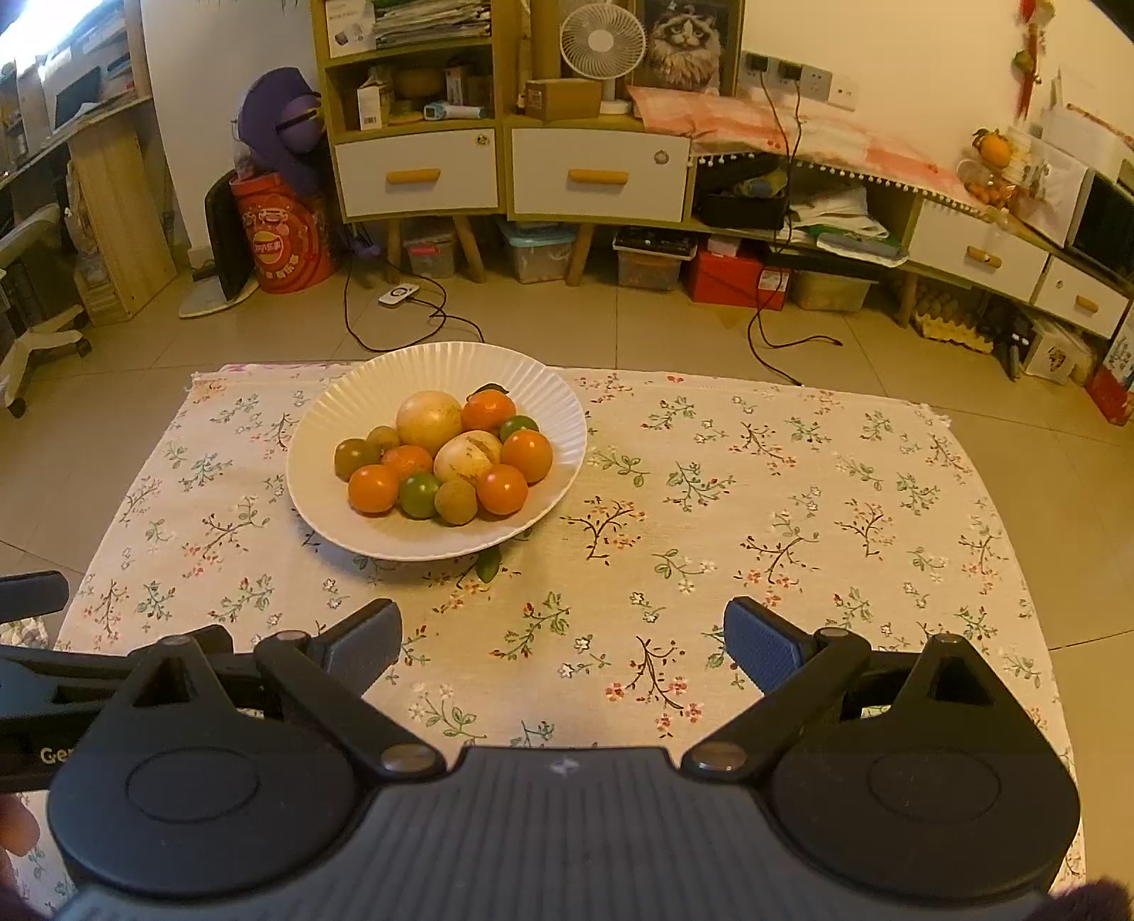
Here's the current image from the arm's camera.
**Question:** Estimate, in the real 3D scene, the distance from the green leaf @ x=490, y=564 to the fan @ x=600, y=36. Report lengths in cm.
**Answer:** roughly 108.5 cm

**Question:** I want to know how far the floral cloth @ x=844, y=509 is from the round orange tomato @ x=502, y=490. Report lengths in cm.
**Answer:** roughly 25.1 cm

**Question:** Before the grasp: does the round orange tomato @ x=502, y=490 fit within a 1 cm grip aperture? (yes/no)
**Answer:** no

**Question:** Depth to the round orange tomato @ x=502, y=490, please. Report lengths in cm.
**Answer:** roughly 30.5 cm

